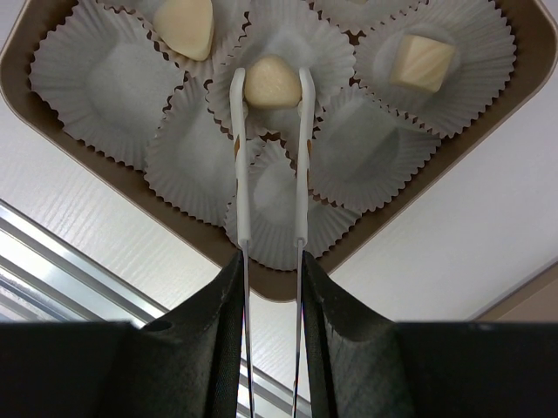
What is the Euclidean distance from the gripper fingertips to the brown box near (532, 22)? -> 15.0cm
